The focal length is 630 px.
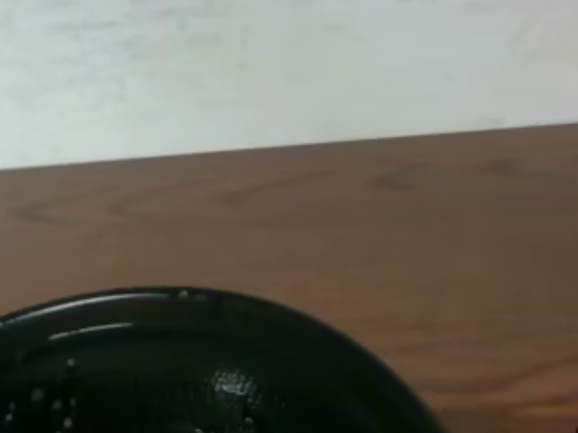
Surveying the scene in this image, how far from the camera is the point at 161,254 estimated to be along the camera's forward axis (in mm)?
477

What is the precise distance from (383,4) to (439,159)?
0.143 m

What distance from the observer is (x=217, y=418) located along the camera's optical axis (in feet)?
1.033

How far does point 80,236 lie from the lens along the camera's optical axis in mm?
512

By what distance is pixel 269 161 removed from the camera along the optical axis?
1.962 feet

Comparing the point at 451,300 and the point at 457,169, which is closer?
the point at 451,300

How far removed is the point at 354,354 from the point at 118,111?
39.5 cm

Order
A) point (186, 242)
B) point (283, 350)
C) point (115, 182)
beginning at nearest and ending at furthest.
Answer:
point (283, 350) → point (186, 242) → point (115, 182)

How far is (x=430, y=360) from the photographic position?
13.74 inches

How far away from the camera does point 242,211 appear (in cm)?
52.1

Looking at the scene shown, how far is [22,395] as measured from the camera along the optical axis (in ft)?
1.126

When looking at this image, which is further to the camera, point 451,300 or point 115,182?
point 115,182

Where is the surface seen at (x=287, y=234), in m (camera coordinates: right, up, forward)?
(-0.002, -0.014, 0.480)

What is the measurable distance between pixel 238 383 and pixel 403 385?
0.282 ft

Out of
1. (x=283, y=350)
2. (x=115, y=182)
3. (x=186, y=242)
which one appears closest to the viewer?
(x=283, y=350)

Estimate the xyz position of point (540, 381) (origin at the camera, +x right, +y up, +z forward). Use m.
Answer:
(0.128, -0.085, 0.327)

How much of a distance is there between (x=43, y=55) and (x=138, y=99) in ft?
0.325

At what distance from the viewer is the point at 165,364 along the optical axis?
1.154ft

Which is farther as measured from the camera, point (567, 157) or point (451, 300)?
point (567, 157)

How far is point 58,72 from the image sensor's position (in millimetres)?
600

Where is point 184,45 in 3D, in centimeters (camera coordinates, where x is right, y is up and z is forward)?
(-9.8, 15.8, 57.8)

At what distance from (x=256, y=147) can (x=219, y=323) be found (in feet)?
0.961

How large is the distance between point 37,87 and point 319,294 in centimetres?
37.9
